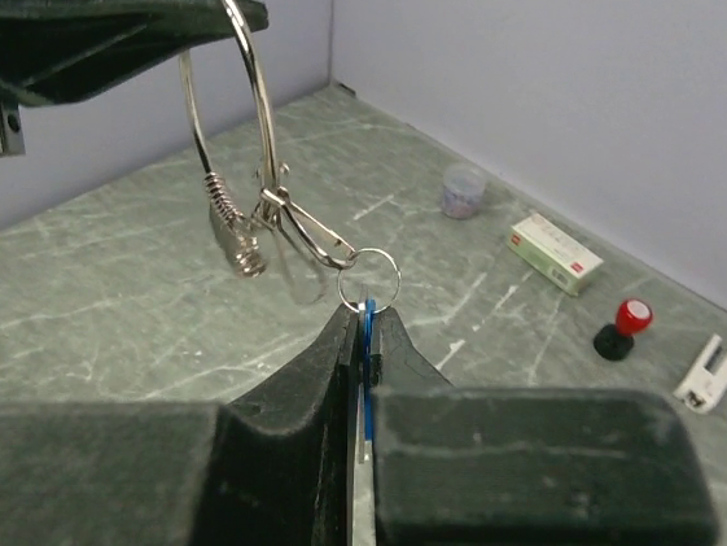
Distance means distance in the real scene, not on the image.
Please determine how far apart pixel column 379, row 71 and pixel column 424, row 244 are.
Roughly 36.5 cm in a straight line.
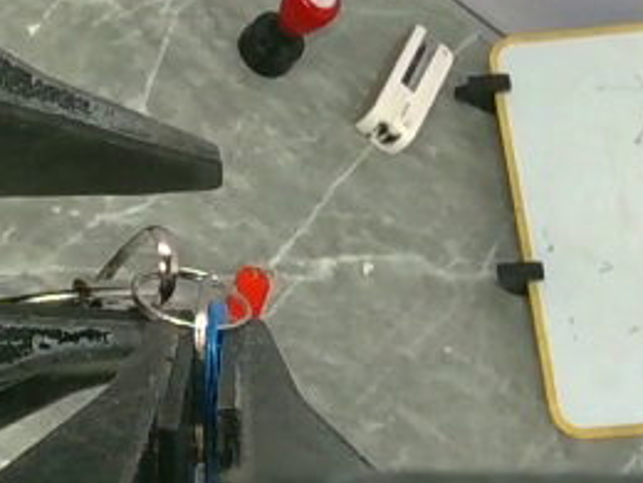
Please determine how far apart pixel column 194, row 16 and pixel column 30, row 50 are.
Roughly 12.0 cm in a straight line.
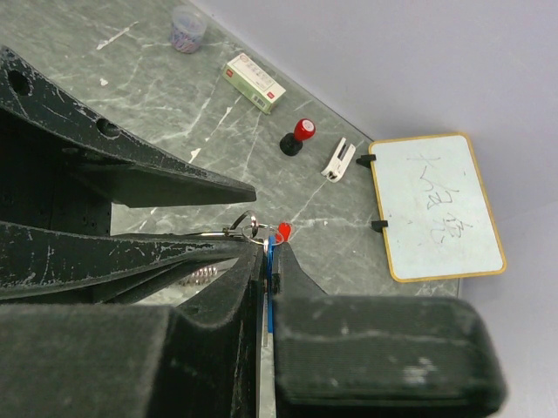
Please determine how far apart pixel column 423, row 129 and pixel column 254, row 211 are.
Roughly 42.6 cm in a straight line.
